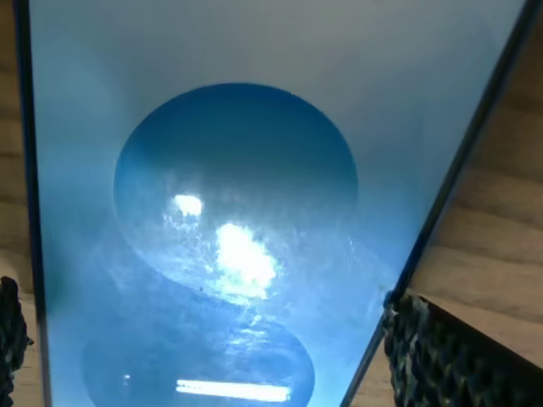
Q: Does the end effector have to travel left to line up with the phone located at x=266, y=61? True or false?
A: false
